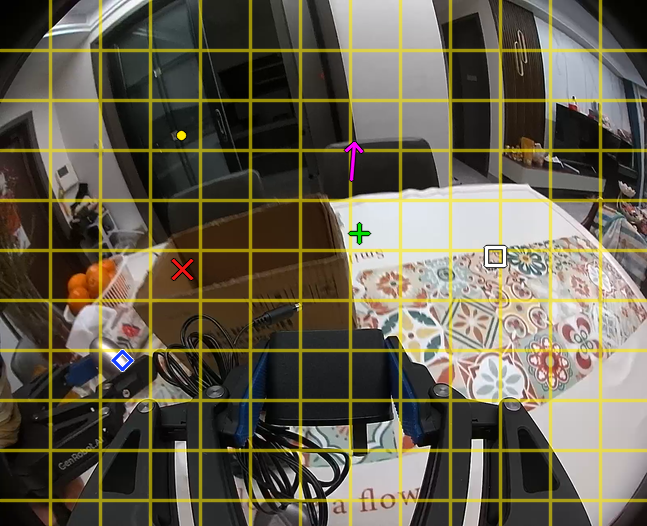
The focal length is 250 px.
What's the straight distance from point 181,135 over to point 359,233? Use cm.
146 centimeters
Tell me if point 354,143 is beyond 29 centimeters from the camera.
Yes
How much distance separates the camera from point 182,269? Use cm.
33 centimeters
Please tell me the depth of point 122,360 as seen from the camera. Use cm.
11 centimeters
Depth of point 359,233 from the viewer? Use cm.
50 centimeters
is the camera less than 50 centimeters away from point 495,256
Yes
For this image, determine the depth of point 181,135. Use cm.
119 centimeters
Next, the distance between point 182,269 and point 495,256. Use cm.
52 centimeters
